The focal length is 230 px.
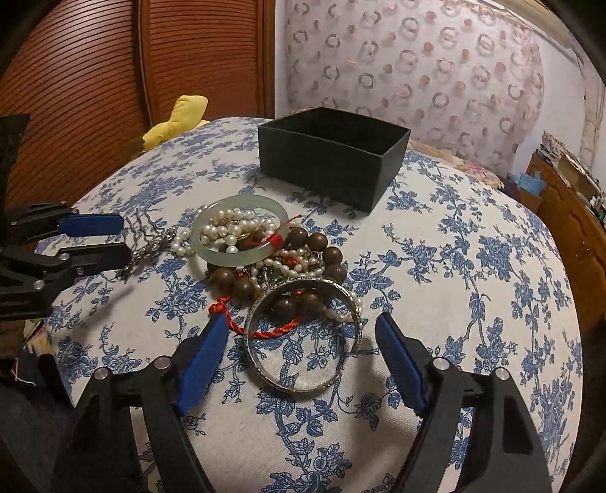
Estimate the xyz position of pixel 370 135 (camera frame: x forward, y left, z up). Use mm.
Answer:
(260, -87, 153)

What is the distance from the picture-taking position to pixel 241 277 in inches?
5.56

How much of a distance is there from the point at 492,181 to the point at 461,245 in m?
1.213

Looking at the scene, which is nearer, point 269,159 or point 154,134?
point 269,159

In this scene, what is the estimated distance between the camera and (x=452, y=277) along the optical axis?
0.511 ft

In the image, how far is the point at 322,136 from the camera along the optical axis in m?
0.295

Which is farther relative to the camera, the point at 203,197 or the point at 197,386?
the point at 203,197

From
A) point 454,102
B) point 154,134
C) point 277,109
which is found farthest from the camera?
point 277,109

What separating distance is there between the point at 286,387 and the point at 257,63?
4.716 ft

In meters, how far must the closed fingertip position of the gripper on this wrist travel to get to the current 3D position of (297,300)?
0.012

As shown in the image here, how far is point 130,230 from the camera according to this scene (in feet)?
0.611

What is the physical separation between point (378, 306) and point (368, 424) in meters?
0.073

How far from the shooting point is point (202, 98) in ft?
1.798

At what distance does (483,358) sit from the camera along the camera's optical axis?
0.110 m

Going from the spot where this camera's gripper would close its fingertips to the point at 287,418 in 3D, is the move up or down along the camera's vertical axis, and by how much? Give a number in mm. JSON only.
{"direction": "down", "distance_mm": 45}

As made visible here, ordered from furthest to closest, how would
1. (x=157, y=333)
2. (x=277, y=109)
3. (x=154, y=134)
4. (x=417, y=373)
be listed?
(x=277, y=109) > (x=154, y=134) > (x=157, y=333) > (x=417, y=373)

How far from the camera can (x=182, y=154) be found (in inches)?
11.85

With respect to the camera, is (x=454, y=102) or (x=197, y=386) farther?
(x=454, y=102)

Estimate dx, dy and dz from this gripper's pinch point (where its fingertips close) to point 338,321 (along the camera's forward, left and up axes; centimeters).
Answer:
(0.6, -2.0, -0.3)

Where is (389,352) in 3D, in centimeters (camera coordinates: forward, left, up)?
(9.2, -3.9, -4.3)

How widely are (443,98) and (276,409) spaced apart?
2.166 meters

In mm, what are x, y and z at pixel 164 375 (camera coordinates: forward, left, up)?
(65, 49, -43)

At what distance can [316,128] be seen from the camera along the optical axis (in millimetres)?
285

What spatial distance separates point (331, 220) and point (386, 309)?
9.0cm

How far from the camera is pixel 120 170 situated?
287 mm

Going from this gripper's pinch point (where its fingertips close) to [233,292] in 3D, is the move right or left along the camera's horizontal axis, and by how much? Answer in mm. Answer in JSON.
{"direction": "left", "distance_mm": 44}

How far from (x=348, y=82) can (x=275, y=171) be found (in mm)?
2040
